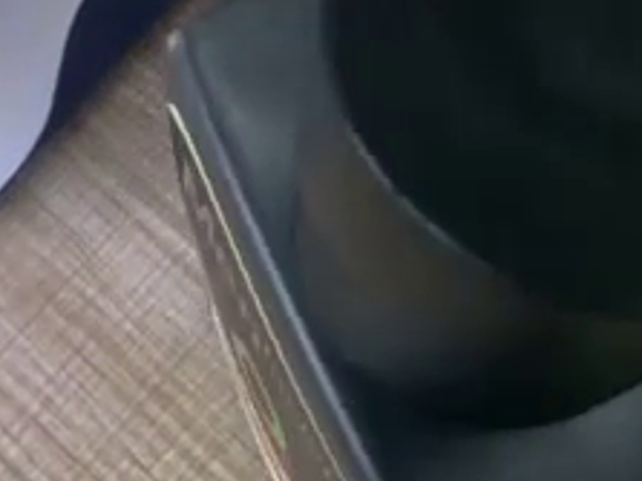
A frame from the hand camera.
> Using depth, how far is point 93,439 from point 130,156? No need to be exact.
about 58mm
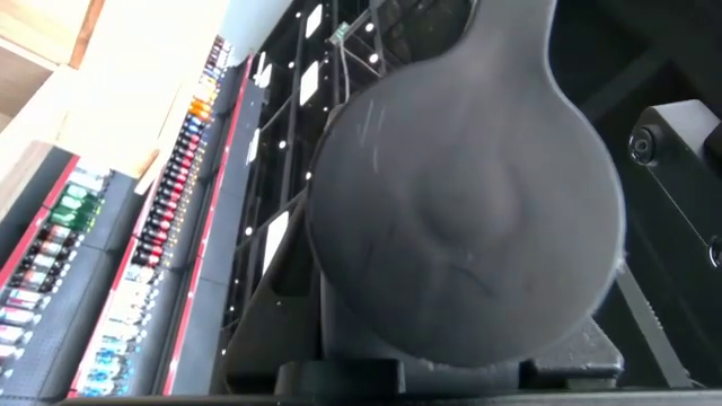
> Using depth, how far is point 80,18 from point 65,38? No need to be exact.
about 47mm
